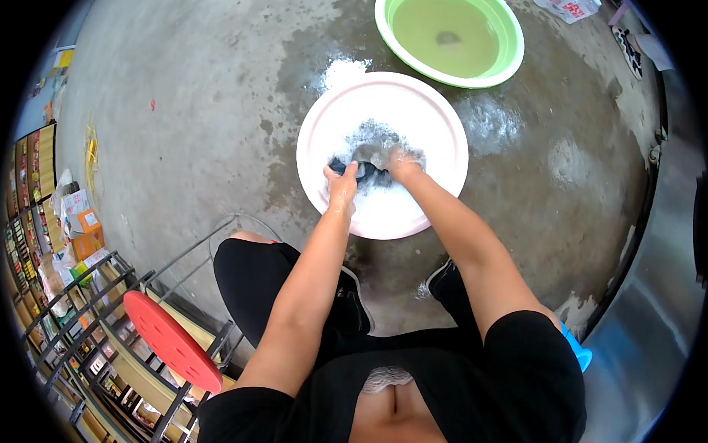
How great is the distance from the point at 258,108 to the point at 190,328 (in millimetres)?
894

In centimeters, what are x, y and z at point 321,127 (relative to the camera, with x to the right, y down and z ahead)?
(-6.9, -19.8, 46.0)

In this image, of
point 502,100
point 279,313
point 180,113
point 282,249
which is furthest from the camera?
point 180,113

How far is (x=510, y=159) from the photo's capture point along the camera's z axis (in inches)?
20.28

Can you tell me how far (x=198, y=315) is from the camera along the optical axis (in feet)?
3.022

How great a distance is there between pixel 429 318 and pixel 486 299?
0.531 m

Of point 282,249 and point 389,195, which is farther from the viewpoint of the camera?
point 389,195

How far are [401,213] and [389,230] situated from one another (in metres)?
0.045

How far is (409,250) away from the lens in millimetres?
647

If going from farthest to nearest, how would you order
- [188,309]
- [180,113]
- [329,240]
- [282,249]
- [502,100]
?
1. [188,309]
2. [180,113]
3. [502,100]
4. [282,249]
5. [329,240]

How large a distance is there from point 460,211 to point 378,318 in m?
0.540

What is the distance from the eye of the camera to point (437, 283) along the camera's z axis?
2.035 feet

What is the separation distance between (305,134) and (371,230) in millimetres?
250

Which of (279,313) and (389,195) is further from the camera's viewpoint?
(389,195)

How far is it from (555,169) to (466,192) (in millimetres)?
326

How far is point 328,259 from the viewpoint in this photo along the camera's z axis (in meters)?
0.371

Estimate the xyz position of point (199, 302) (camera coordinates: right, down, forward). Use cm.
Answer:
(-75.3, 38.5, 89.7)

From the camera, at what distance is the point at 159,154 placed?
2.163 ft

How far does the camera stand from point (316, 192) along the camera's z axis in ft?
1.621

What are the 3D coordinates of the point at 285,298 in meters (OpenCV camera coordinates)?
(-0.106, 0.117, 0.331)

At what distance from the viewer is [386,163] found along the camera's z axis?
48.9 centimetres

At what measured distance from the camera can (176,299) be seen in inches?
36.07

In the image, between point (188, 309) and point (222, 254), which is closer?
point (222, 254)
